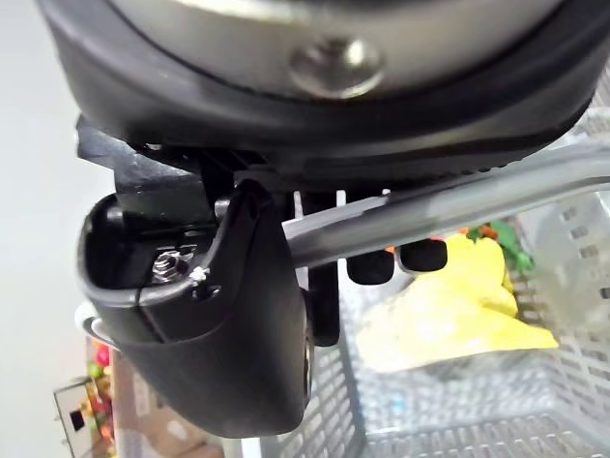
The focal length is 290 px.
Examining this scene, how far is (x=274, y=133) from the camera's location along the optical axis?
0.163 feet

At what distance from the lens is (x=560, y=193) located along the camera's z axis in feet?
0.305

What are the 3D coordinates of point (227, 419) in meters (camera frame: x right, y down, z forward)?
(-0.020, 0.049, 0.075)

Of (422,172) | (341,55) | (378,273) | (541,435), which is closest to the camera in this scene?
(341,55)

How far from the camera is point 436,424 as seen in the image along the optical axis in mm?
296

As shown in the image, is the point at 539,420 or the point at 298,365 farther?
the point at 539,420

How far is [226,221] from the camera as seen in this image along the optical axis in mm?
57

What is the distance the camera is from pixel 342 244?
9.1 cm

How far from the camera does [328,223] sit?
0.092m

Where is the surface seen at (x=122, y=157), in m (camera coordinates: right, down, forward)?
(-0.036, -0.014, 0.058)

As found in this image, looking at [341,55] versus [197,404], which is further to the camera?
[197,404]

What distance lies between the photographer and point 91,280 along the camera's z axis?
5.4 centimetres

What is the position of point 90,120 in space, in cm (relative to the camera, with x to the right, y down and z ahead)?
(-4.1, -2.1, 5.7)

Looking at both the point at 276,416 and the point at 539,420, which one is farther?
the point at 539,420

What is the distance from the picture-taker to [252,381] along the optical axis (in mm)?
69

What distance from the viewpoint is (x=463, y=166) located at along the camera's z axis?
0.207 ft

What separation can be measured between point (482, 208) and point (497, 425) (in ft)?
0.984

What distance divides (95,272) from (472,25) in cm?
7.5

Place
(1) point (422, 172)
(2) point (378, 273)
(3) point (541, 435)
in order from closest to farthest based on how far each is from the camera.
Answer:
(1) point (422, 172) < (2) point (378, 273) < (3) point (541, 435)

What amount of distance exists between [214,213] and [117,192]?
0.061 feet

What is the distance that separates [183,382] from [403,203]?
0.075m

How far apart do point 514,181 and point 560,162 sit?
0.67 inches

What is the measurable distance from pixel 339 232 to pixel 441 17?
2.37 inches
